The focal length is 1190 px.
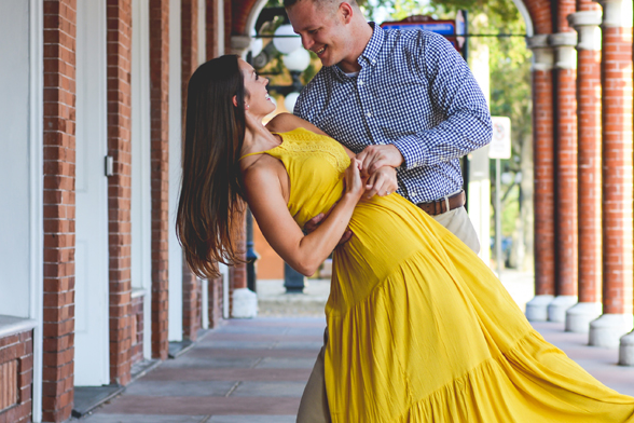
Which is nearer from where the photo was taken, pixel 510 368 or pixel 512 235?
pixel 510 368

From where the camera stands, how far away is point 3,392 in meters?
6.23

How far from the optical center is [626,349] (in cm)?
993

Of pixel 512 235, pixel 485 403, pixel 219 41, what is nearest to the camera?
pixel 485 403

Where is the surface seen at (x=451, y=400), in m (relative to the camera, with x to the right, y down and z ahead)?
(0.44, 0.62, 3.91)

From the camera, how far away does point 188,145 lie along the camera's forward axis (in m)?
3.89

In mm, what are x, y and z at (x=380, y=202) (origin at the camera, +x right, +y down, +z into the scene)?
(211, -31, 3982)

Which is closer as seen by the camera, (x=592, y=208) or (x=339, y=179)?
(x=339, y=179)

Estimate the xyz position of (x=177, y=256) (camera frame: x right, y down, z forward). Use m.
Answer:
(-1.32, 0.42, 11.52)

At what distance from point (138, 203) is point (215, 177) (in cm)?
618

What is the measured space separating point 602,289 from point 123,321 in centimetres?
594

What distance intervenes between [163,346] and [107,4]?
3282 millimetres

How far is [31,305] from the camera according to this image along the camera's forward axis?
22.1 feet

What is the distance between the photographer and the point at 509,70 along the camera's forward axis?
116ft

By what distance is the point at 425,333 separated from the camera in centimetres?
392

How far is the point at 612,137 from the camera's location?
37.8 ft

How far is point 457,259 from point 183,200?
0.94m

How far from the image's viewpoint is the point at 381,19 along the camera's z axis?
931 inches

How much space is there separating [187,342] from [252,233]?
818cm

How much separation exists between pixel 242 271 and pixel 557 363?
468 inches

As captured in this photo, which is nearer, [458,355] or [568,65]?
[458,355]

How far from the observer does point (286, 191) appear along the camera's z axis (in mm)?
3906

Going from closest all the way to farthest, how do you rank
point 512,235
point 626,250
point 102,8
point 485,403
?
point 485,403 < point 102,8 < point 626,250 < point 512,235
